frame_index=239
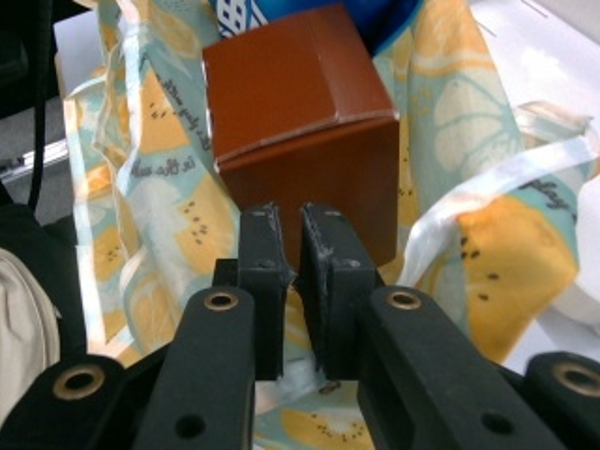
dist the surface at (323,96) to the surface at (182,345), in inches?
About 3.3 inches.

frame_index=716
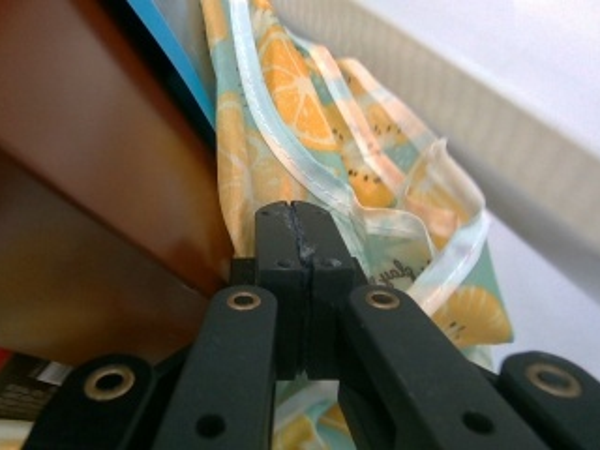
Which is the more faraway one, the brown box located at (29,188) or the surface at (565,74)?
The surface at (565,74).

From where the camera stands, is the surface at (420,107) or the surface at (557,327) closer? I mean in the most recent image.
The surface at (557,327).

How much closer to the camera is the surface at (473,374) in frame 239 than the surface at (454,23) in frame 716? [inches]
6.0 inches.

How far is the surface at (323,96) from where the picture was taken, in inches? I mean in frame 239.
About 4.7 inches.

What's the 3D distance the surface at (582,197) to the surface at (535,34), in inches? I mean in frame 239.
About 7.3 inches.

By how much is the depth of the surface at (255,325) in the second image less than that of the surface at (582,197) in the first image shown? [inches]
9.3 inches.

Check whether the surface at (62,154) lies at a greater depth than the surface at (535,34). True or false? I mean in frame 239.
True.

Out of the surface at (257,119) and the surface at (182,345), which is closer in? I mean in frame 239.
The surface at (182,345).

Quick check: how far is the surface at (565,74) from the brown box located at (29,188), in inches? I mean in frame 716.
About 8.0 inches.

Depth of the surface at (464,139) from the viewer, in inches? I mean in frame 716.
About 6.6 inches.

